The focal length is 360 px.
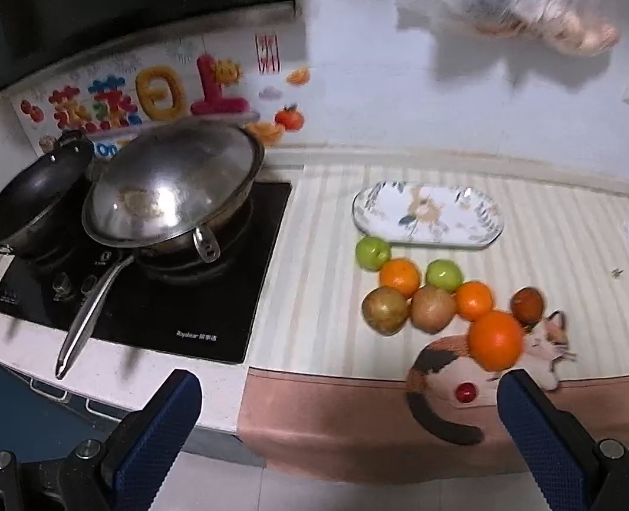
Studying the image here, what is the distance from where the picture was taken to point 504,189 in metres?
0.690

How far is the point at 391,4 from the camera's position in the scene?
1.624 feet

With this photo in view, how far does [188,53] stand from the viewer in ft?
1.995

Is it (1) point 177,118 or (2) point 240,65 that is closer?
(2) point 240,65

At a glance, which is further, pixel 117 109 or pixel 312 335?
pixel 117 109

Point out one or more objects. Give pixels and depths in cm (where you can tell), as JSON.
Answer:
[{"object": "hob", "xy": [138, 297], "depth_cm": 57.9}, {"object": "steel-grey wok", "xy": [174, 197], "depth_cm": 47.3}, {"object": "black pan", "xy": [32, 203]}, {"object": "wall sticker", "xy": [156, 94], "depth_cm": 68.5}]

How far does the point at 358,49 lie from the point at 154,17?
0.367 meters

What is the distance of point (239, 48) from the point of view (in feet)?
1.952

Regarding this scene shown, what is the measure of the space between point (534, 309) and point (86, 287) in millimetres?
748

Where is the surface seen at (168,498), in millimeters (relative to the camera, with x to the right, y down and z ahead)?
(-530, 832, 977)

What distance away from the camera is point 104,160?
2.763ft

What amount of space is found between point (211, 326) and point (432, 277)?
0.344 meters

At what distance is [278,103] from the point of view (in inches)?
26.96

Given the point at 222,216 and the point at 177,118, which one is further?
the point at 177,118

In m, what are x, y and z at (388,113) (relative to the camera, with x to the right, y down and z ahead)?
(0.143, -0.283, 0.669)

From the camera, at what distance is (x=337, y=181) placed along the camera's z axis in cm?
73.9

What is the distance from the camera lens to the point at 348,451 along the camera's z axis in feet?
1.378

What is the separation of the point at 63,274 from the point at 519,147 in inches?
38.08
